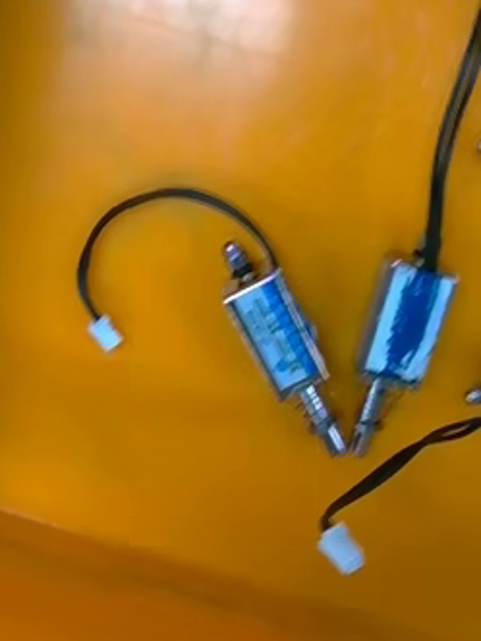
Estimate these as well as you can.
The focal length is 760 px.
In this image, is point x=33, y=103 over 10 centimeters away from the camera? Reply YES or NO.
YES

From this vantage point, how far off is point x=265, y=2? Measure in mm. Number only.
178

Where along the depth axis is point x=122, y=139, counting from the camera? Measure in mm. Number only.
186

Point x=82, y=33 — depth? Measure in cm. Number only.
18.1

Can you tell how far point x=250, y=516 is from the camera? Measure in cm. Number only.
20.9

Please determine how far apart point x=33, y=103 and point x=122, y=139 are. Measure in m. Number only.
0.023

